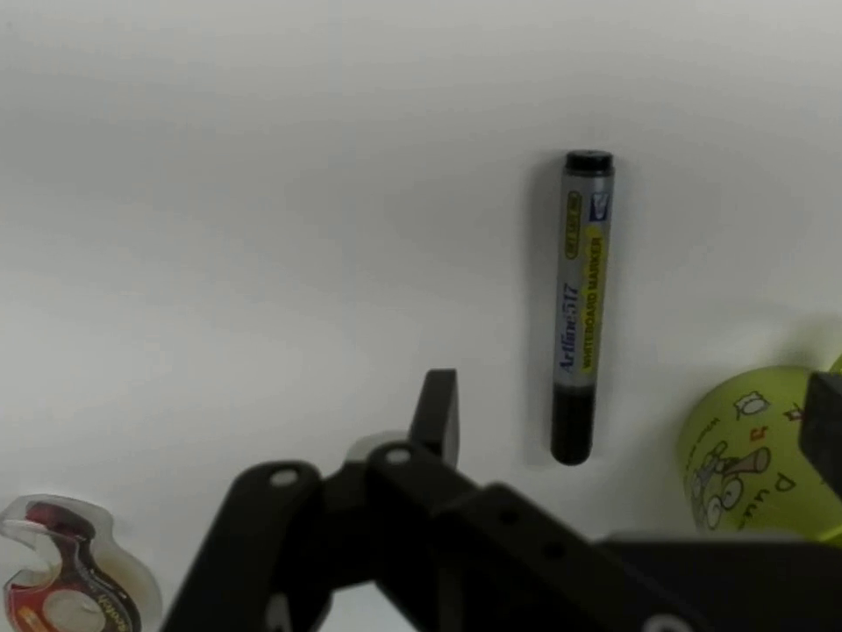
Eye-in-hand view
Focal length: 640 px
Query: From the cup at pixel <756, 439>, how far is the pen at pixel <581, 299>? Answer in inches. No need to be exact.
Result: 3 inches
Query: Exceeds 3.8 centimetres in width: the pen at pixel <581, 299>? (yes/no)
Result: No
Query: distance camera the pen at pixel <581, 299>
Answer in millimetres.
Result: 239 millimetres
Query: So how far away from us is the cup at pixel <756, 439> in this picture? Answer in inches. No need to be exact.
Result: 9 inches
